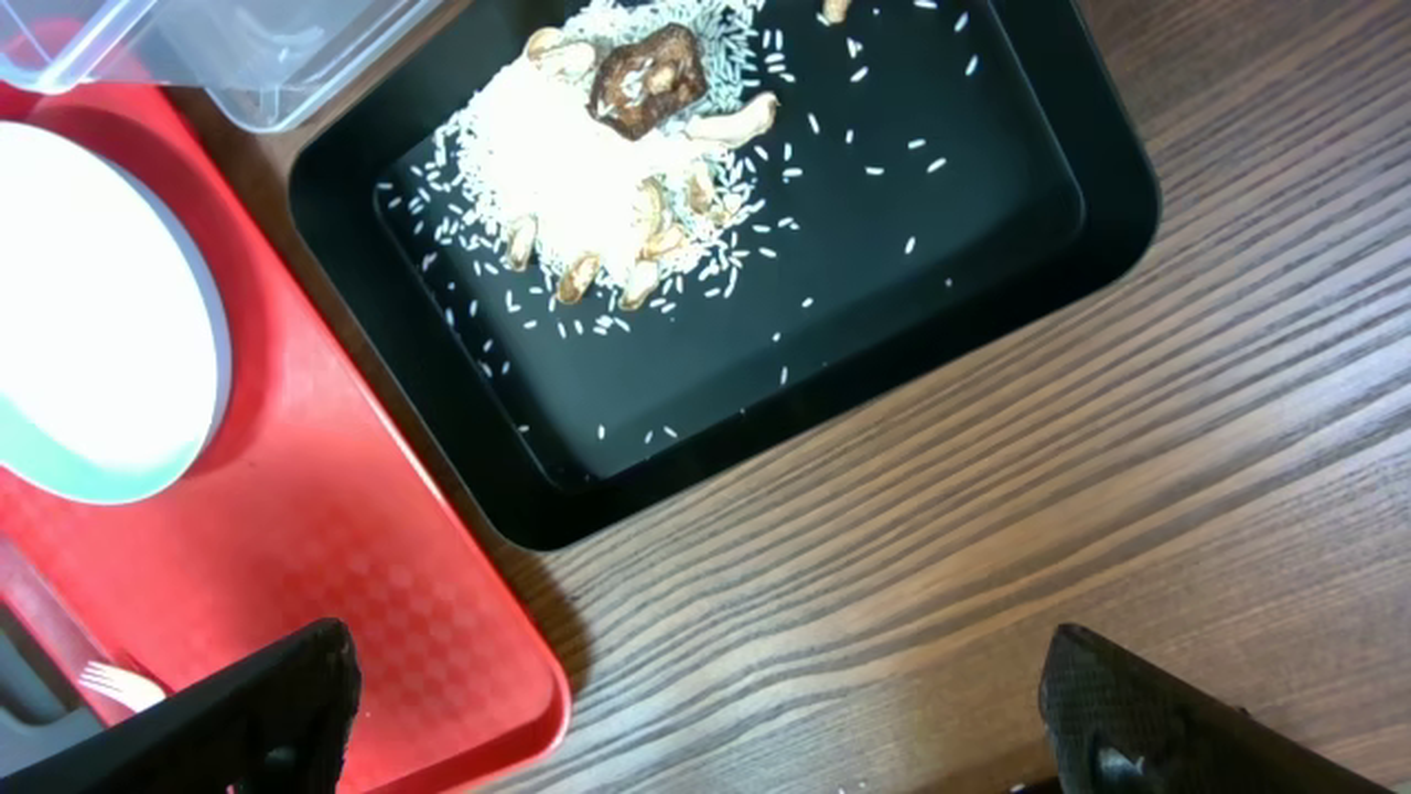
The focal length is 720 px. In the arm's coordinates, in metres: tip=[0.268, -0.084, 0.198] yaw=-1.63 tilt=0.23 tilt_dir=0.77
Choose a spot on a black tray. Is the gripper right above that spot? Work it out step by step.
Black tray: pixel (1030, 219)
Spot straight below the gripper: (789, 347)
Error right in the image ~ 0.085 m
Error up in the image ~ 0.052 m
Image right, in the arm's axes = (cos(yaw), sin(yaw)) = (cos(-1.63), sin(-1.63)) = (-0.059, -0.998)
Image up, in the arm's axes = (-sin(yaw), cos(yaw)) = (0.998, -0.059)
Move = error right * image right + error up * image up = 0.085 * (-0.059, -0.998) + 0.052 * (0.998, -0.059) = (0.047, -0.088) m
Goal = tip + move = (0.268, -0.084) + (0.047, -0.088) = (0.315, -0.172) m
Length of the move = sqrt(0.047**2 + (-0.088)**2) = 0.100 m
Lined up (within 0.02 m)? 0.100 >= 0.02, so no
